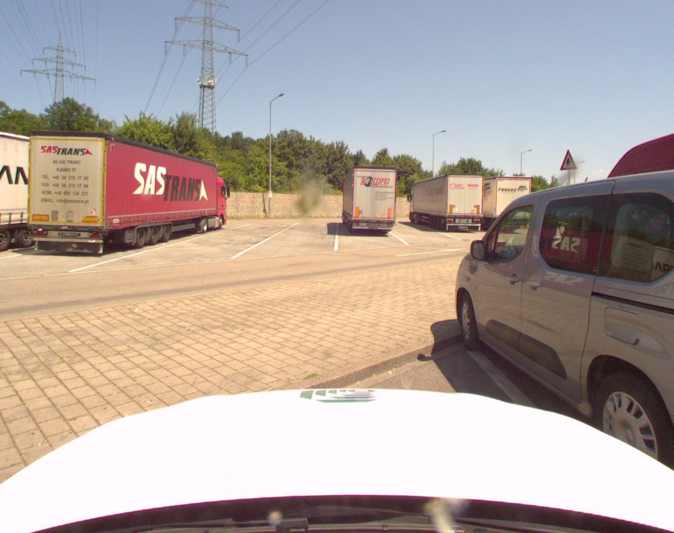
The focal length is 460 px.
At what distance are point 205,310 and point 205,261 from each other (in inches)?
335

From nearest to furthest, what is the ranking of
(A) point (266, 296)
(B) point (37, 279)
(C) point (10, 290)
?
(A) point (266, 296)
(C) point (10, 290)
(B) point (37, 279)

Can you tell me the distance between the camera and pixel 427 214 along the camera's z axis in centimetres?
4127

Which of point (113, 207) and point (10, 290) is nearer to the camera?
point (10, 290)

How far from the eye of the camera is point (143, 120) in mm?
42290

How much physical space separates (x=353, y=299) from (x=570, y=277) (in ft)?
15.3

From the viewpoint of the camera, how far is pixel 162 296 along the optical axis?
8384mm

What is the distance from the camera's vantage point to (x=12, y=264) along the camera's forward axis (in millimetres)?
13344

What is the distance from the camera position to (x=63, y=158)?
48.0ft

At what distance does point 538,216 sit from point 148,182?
17.3 meters

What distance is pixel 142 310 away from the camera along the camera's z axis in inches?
260

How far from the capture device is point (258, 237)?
24.4 m

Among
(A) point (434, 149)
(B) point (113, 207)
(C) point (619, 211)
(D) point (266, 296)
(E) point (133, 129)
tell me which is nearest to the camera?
(C) point (619, 211)

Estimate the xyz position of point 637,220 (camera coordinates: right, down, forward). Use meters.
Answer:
(1.83, -0.28, 2.84)

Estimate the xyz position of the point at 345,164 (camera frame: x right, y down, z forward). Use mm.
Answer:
(1022, -13296, 59793)

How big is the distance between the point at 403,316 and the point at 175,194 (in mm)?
17323

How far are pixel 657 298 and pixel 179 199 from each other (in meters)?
21.5

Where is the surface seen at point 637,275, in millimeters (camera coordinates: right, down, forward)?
(1620, 42, 2542)

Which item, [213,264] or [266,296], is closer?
[266,296]

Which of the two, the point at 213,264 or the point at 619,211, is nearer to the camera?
the point at 619,211

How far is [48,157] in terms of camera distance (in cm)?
1462

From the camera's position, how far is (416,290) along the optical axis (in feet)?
27.7

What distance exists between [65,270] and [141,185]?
582 cm
